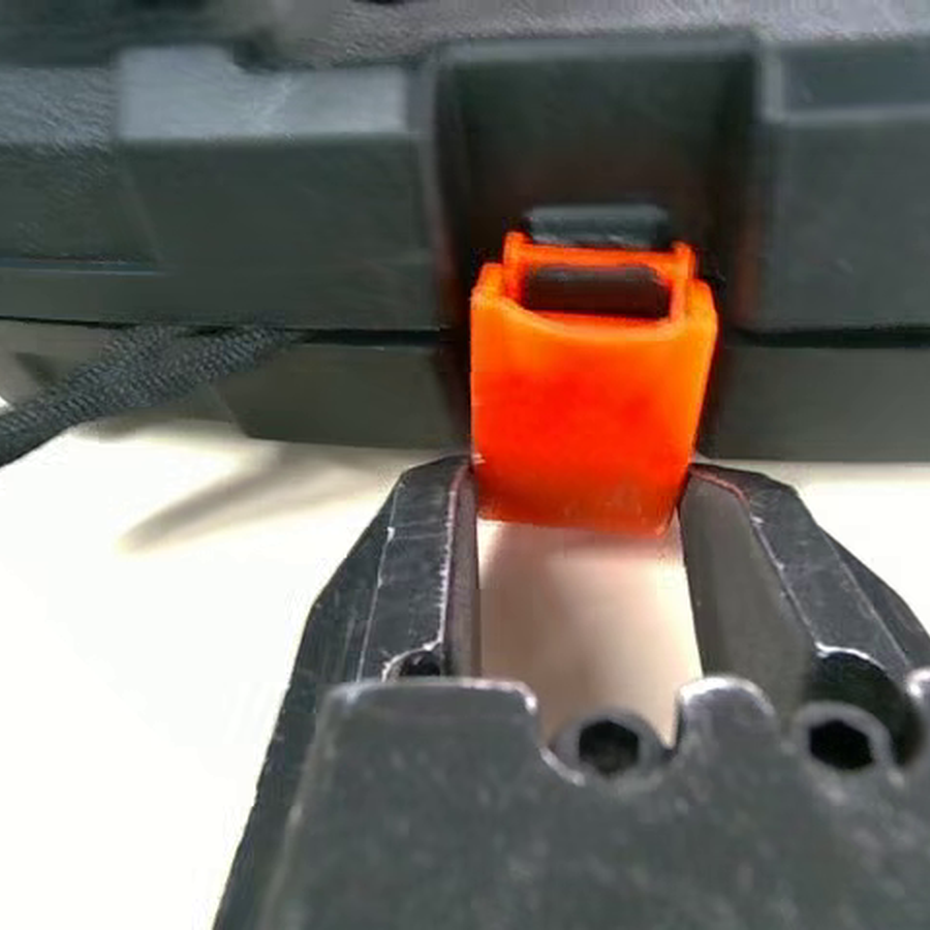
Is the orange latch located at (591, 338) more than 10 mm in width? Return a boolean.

true

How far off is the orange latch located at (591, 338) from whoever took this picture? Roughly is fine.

The range from the camera to the orange latch located at (591, 338) is 8 cm.

